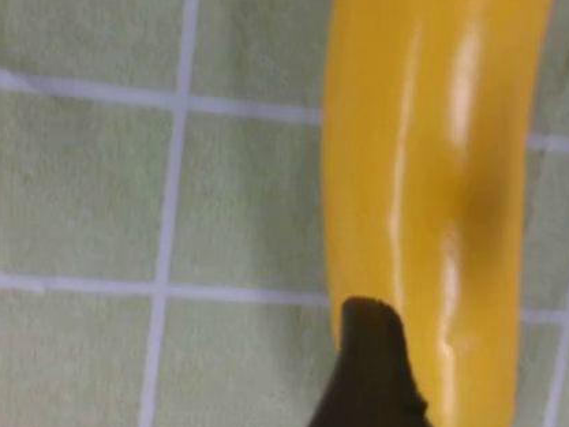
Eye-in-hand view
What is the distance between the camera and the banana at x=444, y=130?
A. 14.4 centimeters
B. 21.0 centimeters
A
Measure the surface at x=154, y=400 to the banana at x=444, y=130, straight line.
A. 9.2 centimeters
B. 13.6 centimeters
A
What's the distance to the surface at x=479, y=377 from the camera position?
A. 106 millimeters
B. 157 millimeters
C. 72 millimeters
B
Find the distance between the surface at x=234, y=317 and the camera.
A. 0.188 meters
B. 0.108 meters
A
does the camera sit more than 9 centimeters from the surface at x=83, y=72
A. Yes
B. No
A
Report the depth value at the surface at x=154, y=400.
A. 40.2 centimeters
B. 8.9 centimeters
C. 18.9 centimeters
C
